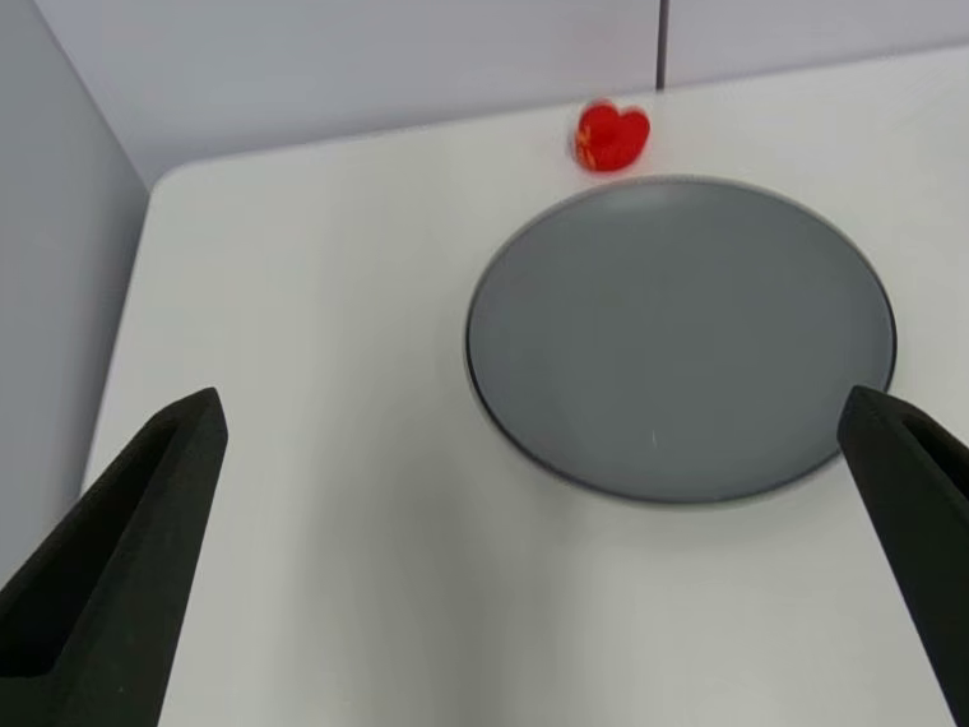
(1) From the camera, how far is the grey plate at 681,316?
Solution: Estimated at 18 inches.
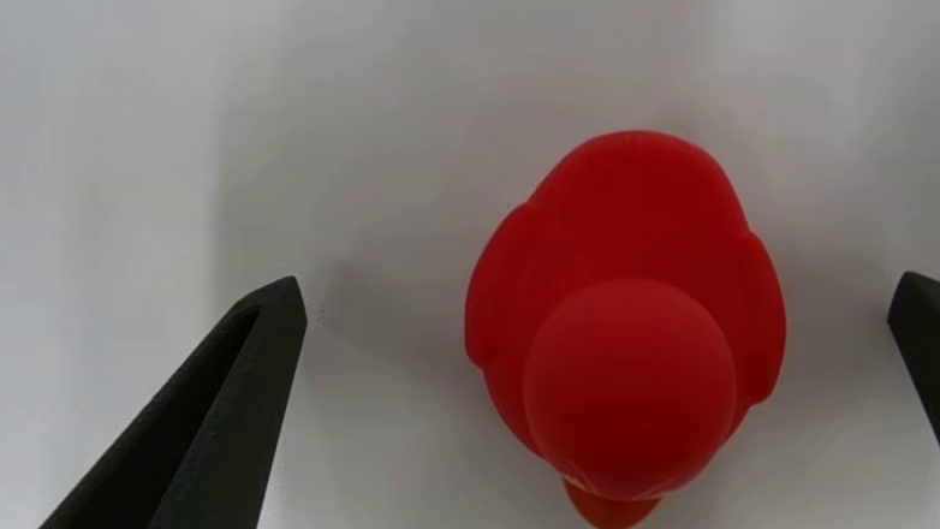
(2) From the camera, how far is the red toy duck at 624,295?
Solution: Estimated at 4 inches.
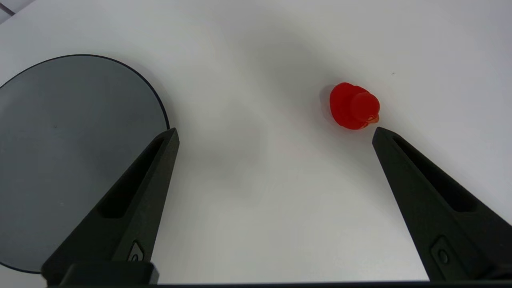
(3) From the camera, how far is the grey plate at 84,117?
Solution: Estimated at 11 inches.
